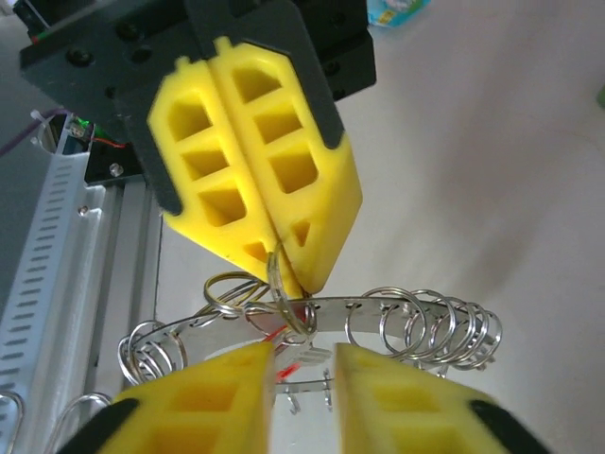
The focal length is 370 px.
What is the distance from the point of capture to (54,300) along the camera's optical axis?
31.1 centimetres

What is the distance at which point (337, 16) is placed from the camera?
0.408 feet

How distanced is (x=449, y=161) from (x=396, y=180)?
0.055 meters

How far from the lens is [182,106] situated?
3.74 inches

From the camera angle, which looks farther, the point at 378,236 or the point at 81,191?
the point at 81,191

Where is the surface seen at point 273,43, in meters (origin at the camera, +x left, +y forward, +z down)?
(0.007, 0.091, -0.045)

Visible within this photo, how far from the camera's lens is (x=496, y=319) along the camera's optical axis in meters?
0.245

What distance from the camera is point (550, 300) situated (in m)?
0.272

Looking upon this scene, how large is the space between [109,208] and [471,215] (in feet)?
1.095

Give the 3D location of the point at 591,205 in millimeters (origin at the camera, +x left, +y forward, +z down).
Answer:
(-245, 310, -18)

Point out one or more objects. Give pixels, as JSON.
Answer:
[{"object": "red tag", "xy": [285, 374]}, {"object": "keyring", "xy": [416, 312]}]

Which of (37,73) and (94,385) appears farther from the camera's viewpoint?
(94,385)

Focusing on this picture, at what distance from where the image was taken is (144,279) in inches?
12.44

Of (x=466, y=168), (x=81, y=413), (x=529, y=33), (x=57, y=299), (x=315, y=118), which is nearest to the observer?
(x=315, y=118)

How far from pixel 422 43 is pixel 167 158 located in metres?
0.447

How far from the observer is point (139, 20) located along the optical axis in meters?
0.099

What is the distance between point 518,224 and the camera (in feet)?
1.009

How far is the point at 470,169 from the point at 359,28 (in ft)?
0.830
